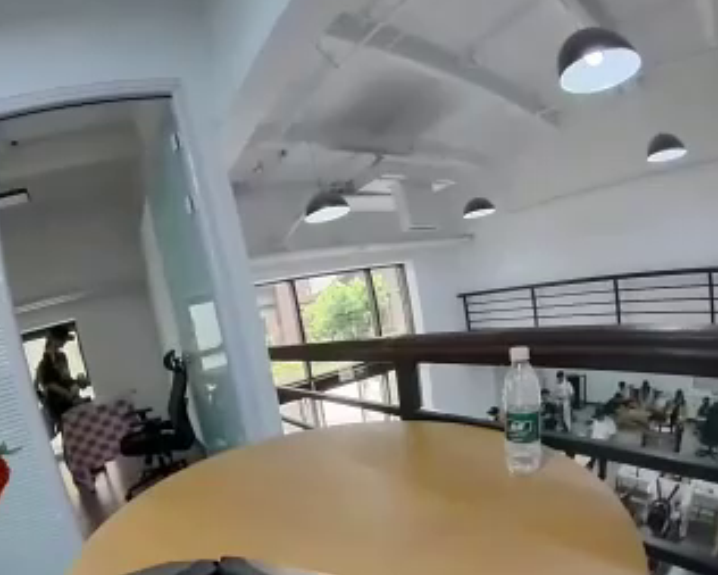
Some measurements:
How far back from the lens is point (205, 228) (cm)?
About 149.6 centimeters from the camera.
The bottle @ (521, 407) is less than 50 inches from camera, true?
Yes
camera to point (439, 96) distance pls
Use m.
4.609 meters.
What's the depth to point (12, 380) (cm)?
Roughly 83.4 centimeters from the viewpoint.
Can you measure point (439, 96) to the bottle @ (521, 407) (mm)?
I'd say 4863 millimeters.
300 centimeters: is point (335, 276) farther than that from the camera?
Yes
